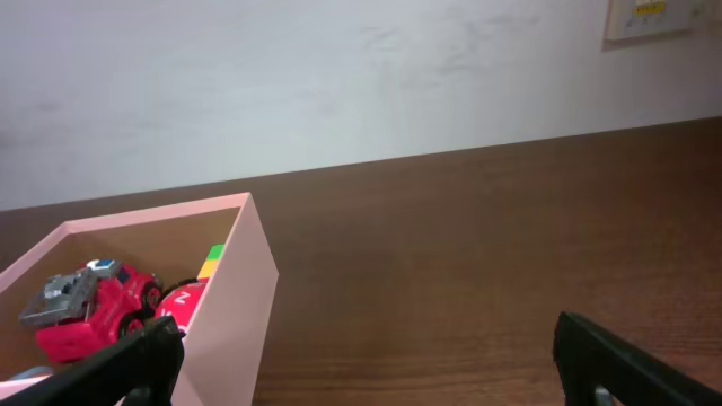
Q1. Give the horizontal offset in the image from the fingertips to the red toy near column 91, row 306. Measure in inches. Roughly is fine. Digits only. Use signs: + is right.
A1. -8

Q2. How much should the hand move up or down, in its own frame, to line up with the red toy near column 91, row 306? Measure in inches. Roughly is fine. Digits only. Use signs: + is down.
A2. 5

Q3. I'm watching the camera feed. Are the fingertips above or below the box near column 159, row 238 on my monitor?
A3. below

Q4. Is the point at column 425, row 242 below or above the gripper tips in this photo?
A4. above

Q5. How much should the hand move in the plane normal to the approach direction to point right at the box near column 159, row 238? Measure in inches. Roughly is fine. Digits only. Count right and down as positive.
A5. [-8, 4]

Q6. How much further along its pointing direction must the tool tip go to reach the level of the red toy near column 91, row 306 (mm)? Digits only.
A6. 155

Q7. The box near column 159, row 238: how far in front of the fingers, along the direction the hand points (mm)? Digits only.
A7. 240

